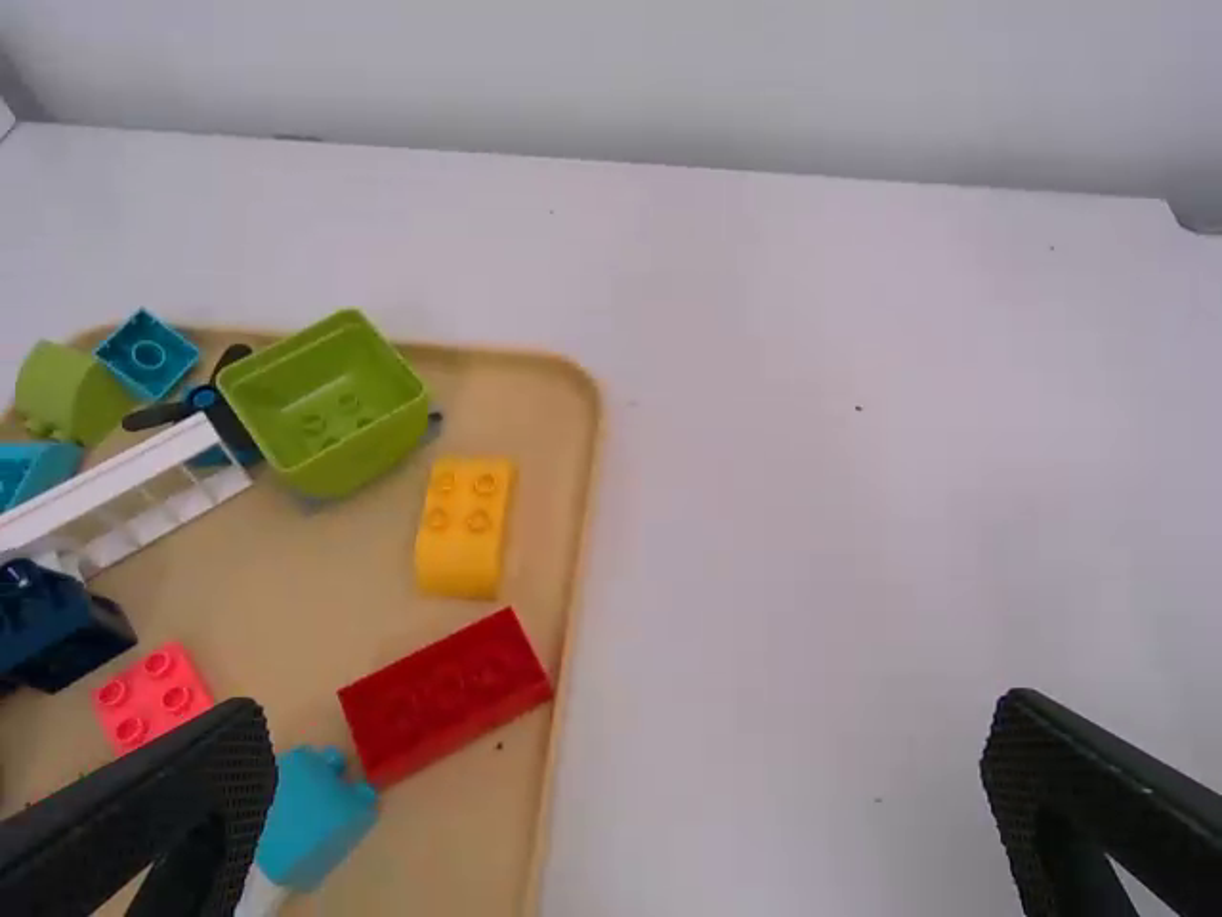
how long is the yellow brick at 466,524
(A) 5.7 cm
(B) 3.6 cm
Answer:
(A)
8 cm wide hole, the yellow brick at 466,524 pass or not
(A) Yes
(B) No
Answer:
(A)
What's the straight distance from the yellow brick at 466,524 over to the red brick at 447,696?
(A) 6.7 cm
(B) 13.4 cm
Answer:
(A)
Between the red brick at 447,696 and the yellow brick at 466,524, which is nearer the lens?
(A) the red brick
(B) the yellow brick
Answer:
(A)
